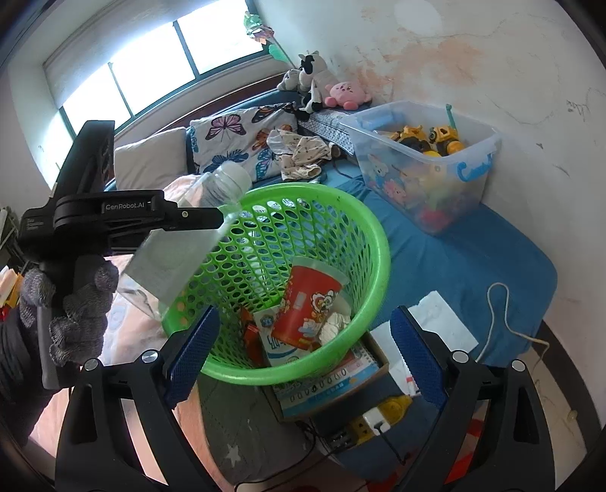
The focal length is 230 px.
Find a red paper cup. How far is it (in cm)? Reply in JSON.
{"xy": [314, 284], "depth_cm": 31.1}
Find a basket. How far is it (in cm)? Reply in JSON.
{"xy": [283, 223], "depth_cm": 36.9}
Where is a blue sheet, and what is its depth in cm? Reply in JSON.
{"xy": [480, 250], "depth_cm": 48.6}
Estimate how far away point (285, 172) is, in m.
1.009
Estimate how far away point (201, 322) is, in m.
0.094
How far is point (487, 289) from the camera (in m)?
0.412
